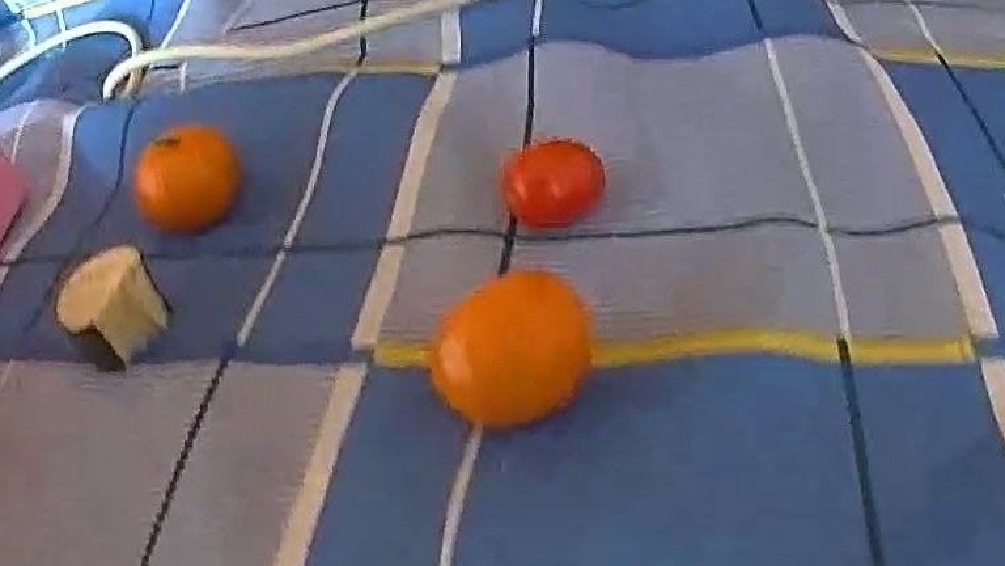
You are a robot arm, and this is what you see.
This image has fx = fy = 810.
[request] What gripper opening do I need for the red tomato located at (550, 181) (centimeters)? A rough figure will do. Just the number.
[reply] 3
[request] Compute the depth of the red tomato located at (550, 181) in camera coordinates. Give it in centimeters. A rough figure will do. Just the number.
[reply] 23
